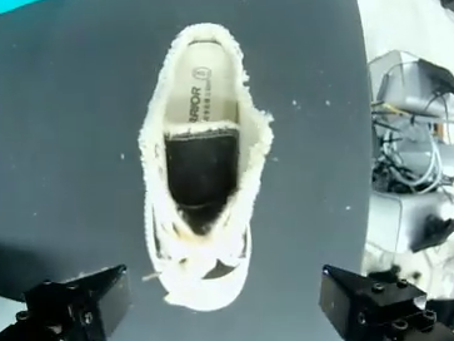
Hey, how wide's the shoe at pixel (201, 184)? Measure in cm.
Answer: 7.7 cm
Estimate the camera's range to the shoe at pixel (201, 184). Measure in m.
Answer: 0.200 m
